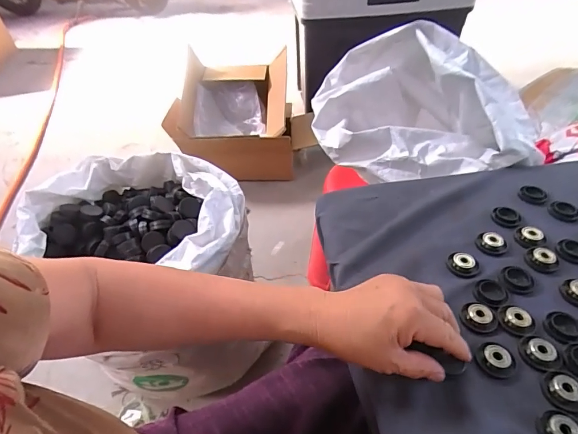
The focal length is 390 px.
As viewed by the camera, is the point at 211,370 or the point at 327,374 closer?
the point at 327,374

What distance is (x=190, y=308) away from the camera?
323 millimetres

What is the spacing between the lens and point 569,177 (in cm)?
53.5

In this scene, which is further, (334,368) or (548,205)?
(548,205)

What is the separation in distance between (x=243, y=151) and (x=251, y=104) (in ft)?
0.81

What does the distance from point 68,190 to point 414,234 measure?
1.718 feet

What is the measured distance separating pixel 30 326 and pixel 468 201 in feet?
1.61

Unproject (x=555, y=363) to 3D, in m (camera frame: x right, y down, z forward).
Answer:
(0.233, 0.128, 0.346)

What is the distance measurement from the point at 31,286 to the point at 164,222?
0.31 metres

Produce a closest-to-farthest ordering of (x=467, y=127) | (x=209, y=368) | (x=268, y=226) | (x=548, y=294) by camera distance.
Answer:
(x=548, y=294), (x=209, y=368), (x=467, y=127), (x=268, y=226)

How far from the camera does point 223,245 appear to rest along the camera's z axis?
528mm

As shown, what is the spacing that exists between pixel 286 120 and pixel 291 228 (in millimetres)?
516

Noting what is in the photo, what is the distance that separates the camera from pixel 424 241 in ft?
1.51

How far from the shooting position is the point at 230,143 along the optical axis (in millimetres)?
1175

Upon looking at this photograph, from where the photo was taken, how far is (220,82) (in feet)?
4.31

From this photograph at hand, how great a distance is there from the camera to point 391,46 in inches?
29.55

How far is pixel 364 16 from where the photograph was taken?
1.26 m

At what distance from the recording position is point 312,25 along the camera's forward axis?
4.225ft

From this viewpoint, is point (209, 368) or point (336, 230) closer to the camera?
point (336, 230)

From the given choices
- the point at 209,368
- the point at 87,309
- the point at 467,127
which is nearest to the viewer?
the point at 87,309

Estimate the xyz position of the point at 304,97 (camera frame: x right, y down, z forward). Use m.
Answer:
(0.071, -0.562, 1.828)

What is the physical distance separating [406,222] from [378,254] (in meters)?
0.07

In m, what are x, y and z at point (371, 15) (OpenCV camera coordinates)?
(0.265, -0.646, 1.250)
